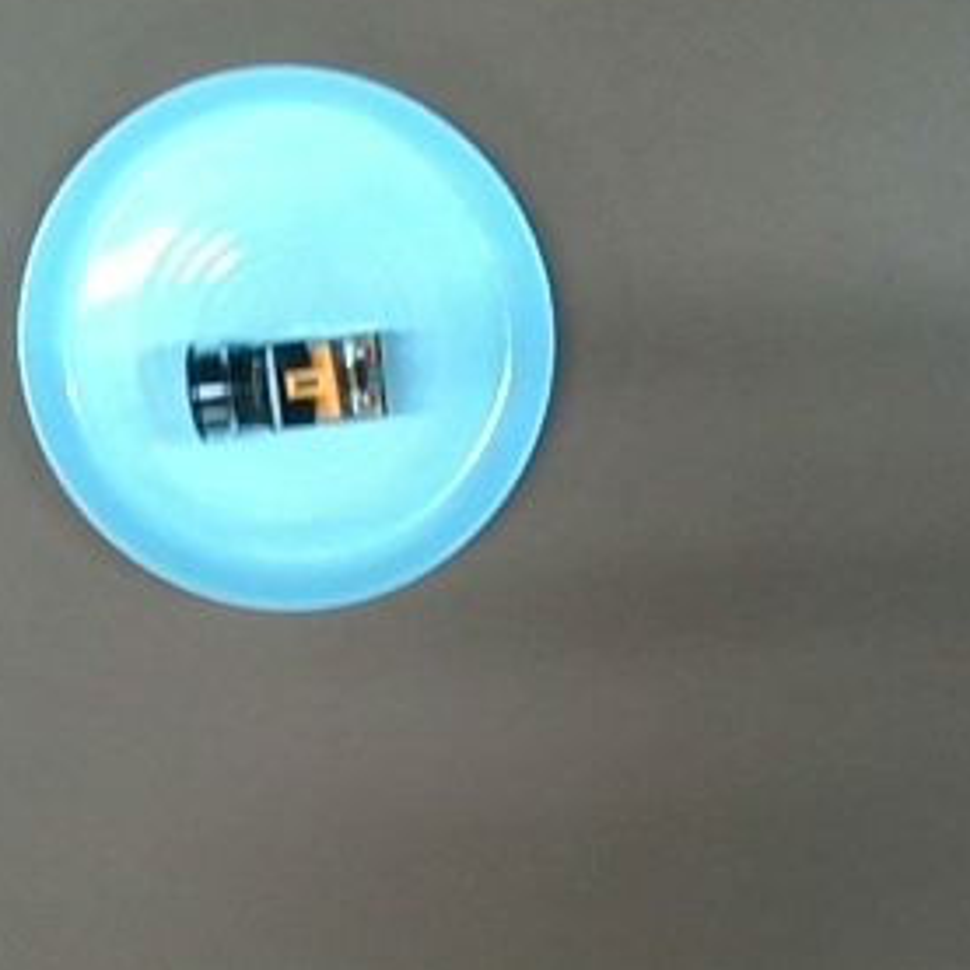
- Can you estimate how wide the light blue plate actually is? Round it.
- 7 in
